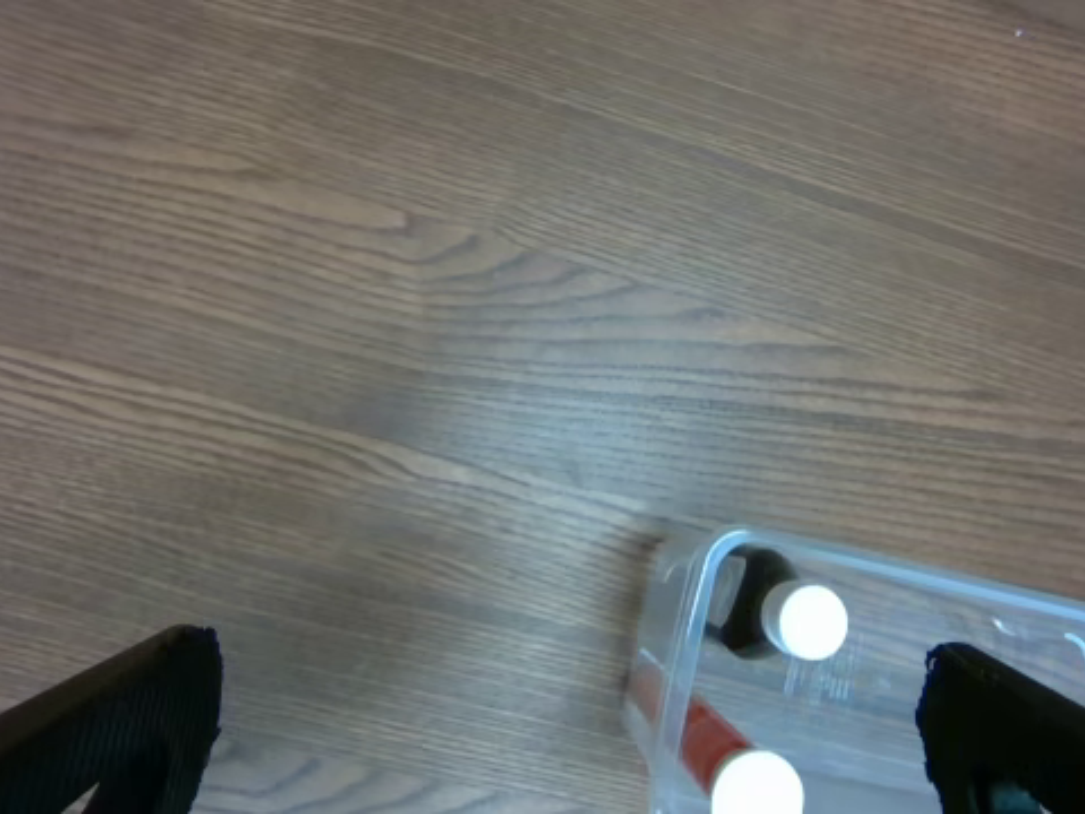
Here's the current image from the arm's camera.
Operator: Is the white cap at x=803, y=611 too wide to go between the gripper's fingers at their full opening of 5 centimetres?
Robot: nope
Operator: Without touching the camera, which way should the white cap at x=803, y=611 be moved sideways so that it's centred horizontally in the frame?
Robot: left
